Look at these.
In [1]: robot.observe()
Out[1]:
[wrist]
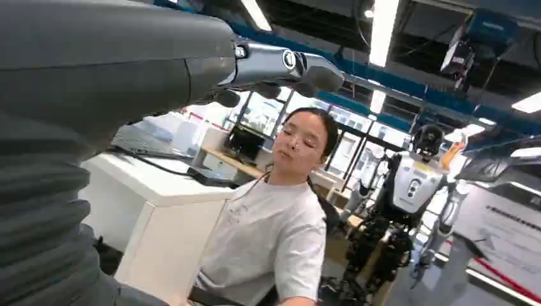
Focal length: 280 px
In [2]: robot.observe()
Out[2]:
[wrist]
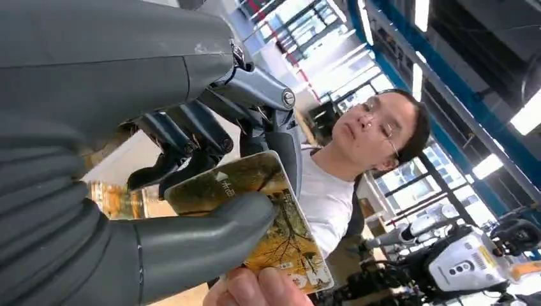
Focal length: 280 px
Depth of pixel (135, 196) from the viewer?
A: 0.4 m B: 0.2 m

A: 0.4 m

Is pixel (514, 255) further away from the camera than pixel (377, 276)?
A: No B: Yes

A: No

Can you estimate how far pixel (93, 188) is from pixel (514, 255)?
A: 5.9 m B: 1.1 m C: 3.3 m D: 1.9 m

D: 1.9 m

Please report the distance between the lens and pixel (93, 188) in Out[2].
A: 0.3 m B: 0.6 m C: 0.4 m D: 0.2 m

C: 0.4 m

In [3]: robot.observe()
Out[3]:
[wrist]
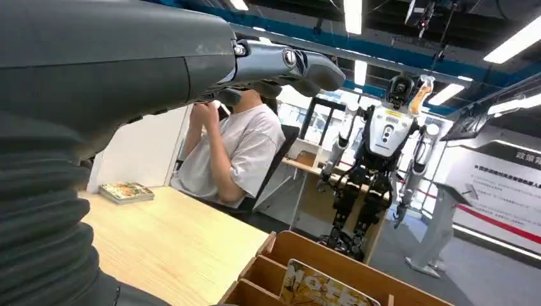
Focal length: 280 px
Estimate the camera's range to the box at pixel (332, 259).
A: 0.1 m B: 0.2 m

B: 0.2 m

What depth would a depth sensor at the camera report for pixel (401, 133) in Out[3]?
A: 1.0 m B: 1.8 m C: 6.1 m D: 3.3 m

B: 1.8 m

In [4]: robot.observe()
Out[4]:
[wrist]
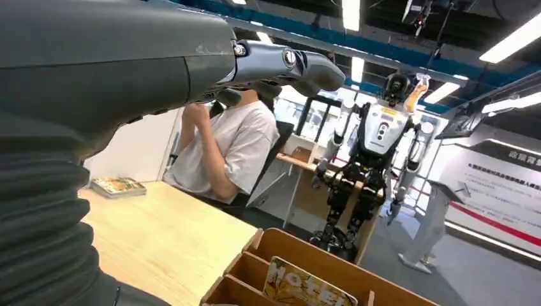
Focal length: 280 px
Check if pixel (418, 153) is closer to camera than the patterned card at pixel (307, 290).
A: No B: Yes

A: No

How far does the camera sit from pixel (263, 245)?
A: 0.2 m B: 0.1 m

A: 0.2 m

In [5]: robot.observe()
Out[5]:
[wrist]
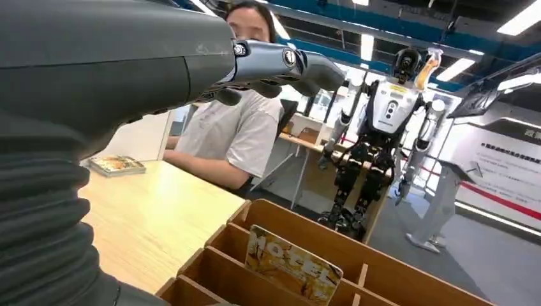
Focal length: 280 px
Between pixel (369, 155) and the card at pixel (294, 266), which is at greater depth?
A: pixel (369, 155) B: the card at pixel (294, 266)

A: pixel (369, 155)

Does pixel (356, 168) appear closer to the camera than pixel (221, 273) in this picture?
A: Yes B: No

B: No

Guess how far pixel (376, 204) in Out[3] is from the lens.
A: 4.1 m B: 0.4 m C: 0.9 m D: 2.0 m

D: 2.0 m

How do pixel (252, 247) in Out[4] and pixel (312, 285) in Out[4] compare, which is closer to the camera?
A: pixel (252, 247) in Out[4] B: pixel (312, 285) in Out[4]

B: pixel (312, 285) in Out[4]

